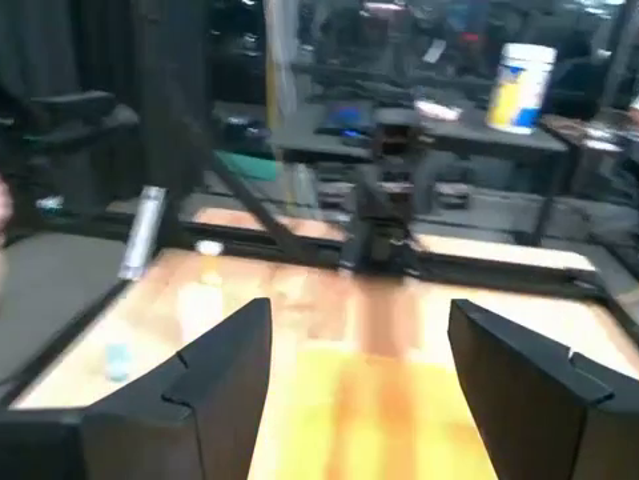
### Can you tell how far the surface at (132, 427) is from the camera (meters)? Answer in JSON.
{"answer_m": 0.042}

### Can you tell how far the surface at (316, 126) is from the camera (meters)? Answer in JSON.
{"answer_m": 1.369}

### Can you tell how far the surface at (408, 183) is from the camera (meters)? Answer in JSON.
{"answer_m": 0.514}

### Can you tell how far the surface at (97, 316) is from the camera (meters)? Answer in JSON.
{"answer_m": 0.569}

